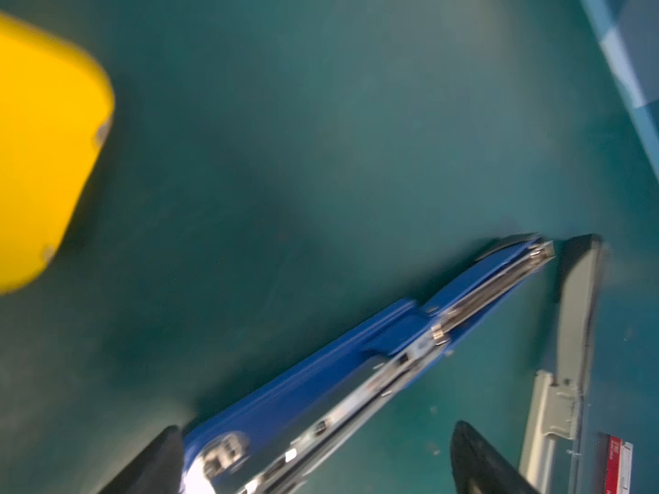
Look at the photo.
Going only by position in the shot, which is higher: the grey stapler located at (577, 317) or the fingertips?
The grey stapler located at (577, 317).
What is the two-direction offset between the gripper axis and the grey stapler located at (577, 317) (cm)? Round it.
Right 24 cm, down 8 cm.
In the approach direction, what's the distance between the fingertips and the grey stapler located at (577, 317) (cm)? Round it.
16 cm.
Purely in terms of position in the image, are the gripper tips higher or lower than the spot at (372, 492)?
Higher.
